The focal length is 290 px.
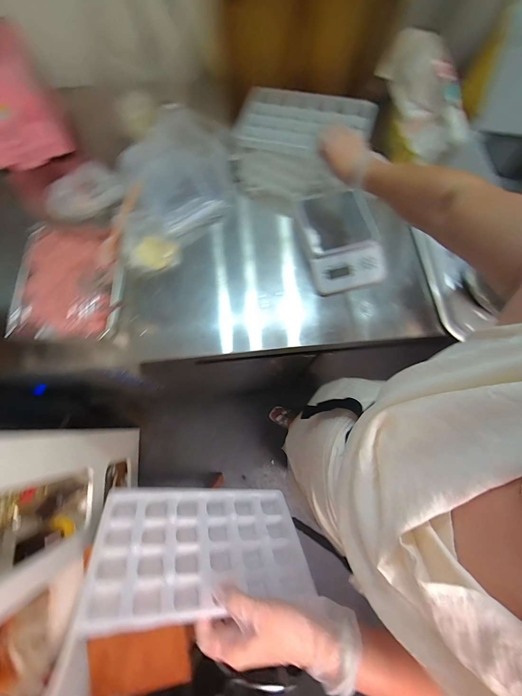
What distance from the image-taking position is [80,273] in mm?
645

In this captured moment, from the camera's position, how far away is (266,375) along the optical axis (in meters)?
1.38

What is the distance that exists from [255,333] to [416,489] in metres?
1.97

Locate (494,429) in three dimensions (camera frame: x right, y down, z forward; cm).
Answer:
(14.3, 5.0, 18.0)

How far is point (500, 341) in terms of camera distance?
203mm

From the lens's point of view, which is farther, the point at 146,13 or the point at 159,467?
the point at 159,467

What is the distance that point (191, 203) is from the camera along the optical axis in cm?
68.9

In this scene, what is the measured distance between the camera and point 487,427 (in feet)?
0.60

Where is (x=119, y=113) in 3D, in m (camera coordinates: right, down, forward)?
(-0.368, -0.609, 0.761)

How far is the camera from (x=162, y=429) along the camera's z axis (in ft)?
4.40

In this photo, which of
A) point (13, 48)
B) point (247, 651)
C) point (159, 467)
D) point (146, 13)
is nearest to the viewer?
point (247, 651)

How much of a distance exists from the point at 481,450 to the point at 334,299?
19.80 inches

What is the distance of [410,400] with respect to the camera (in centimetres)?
23.4

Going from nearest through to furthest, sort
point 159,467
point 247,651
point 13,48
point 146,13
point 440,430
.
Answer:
point 440,430
point 247,651
point 13,48
point 146,13
point 159,467

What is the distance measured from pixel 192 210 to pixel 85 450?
2.602 feet

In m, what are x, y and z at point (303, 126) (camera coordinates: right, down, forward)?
(0.093, -0.485, 0.642)

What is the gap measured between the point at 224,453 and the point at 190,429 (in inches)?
7.67

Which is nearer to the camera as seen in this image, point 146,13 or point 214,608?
point 214,608

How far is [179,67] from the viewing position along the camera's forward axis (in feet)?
2.97

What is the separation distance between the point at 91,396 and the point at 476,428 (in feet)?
3.97

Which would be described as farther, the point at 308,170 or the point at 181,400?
the point at 181,400

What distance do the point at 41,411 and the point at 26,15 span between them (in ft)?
3.07

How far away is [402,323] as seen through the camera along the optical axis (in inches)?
25.76
